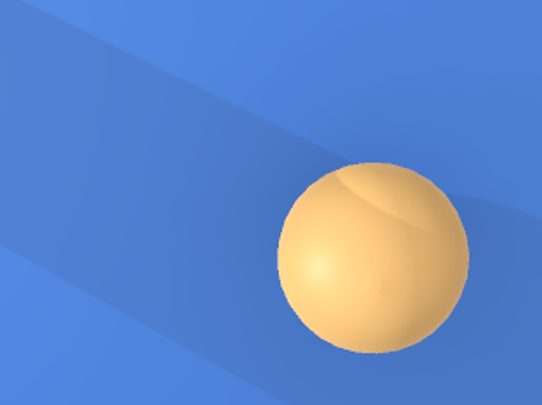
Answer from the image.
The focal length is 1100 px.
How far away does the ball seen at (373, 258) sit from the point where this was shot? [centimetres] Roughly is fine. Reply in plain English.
From where the picture was taken, the ball seen at (373, 258) is about 22 centimeters away.

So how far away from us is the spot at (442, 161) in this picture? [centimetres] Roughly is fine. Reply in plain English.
In camera coordinates, the spot at (442, 161) has a depth of 26 centimeters.

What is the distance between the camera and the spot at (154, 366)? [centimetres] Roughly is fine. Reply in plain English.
The depth of the spot at (154, 366) is 28 centimeters.

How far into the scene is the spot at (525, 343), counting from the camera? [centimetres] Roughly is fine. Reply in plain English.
Along the camera's viewing axis, the spot at (525, 343) is 27 centimeters out.

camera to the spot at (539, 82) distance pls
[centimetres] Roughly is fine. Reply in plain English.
The spot at (539, 82) has a depth from the camera of 26 centimeters.

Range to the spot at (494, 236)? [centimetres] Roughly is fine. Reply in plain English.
The depth of the spot at (494, 236) is 26 centimeters.

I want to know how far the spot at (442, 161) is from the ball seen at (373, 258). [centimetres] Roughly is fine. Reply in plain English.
A straight line from the spot at (442, 161) to the ball seen at (373, 258) would be 5 centimeters long.

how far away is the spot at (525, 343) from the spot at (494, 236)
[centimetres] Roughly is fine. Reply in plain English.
The real-world distance between the spot at (494, 236) and the spot at (525, 343) is approximately 3 centimeters.

